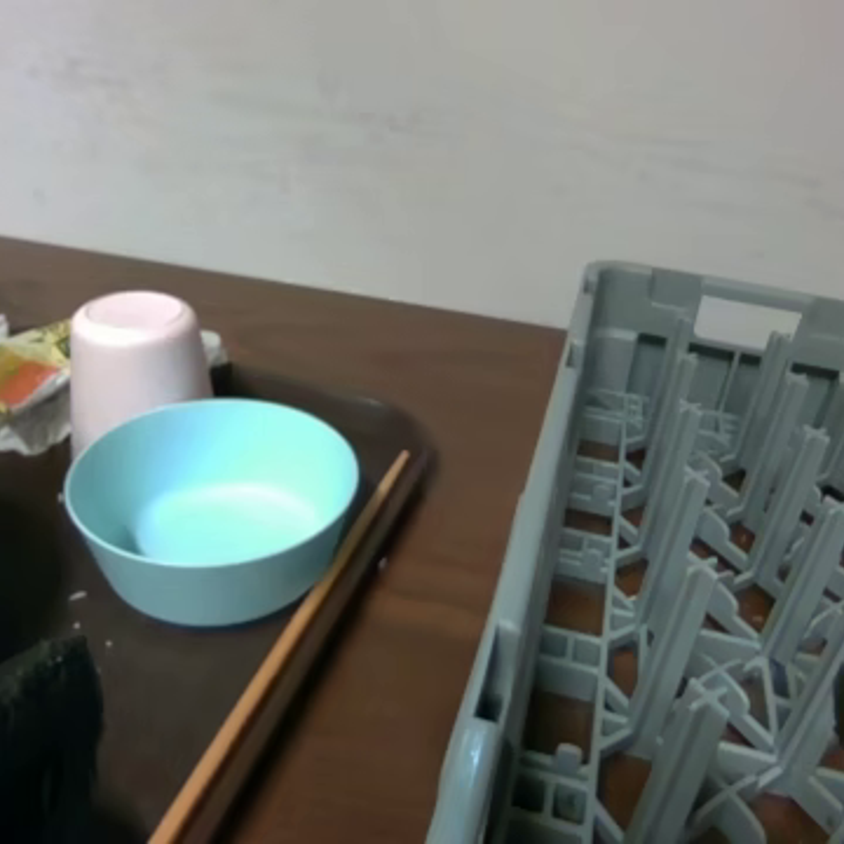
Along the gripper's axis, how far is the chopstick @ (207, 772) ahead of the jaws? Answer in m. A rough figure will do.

Approx. 0.10m

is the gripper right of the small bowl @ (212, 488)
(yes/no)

Yes

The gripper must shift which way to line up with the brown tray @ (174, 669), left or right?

Left

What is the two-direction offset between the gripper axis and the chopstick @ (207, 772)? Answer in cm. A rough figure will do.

Left 8cm, then down 14cm

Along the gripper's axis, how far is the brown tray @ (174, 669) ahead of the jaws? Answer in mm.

Approx. 148mm

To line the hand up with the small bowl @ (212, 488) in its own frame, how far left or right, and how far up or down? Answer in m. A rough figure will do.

Left 0.12m, then down 0.11m

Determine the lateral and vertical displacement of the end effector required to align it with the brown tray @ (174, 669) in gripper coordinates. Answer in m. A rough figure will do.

Left 0.11m, then down 0.13m

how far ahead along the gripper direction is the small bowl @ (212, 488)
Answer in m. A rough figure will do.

Approx. 0.25m

